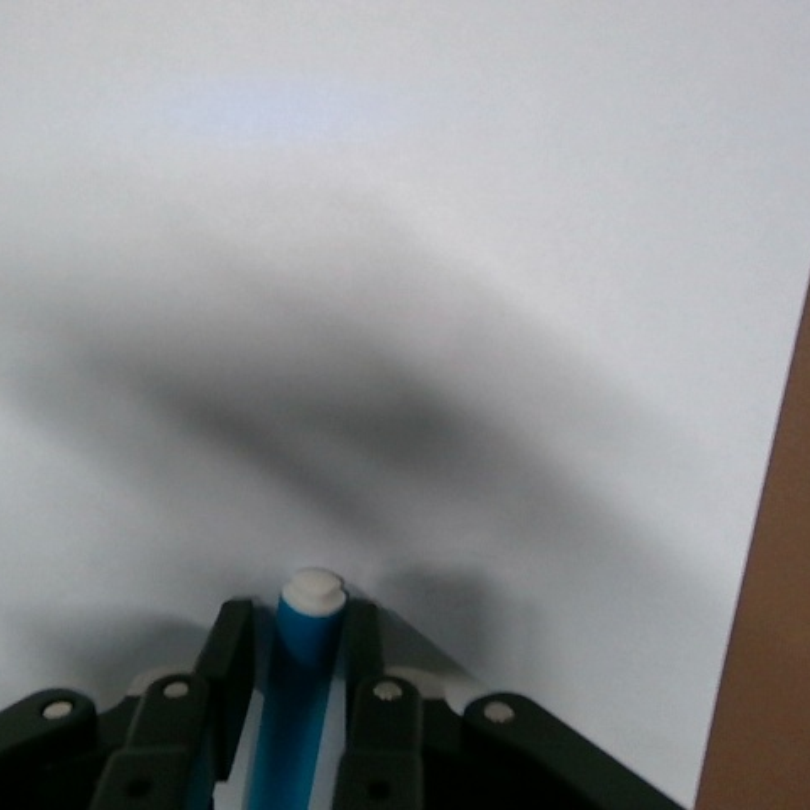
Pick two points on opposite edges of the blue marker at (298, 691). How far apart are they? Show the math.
Actual size ≈ 1.4 cm
Opposite edges: (267, 686), (327, 696)
Size in the image = sqrt((327 - 267)^2 + (696 - 686)^2) = 61 px
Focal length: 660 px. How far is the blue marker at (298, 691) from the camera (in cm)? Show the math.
Distance from the camera = focal length * actual size / size in the image = 660 * 1.4 / 61 = 15.1 cm
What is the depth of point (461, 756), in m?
0.11
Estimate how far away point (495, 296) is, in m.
0.15
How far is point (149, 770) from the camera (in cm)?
9.1
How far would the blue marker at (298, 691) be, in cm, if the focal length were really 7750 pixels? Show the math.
Distance from the camera = focal length * actual size / size in the image = 7750 * 1.4 / 61 = 177.9 cm
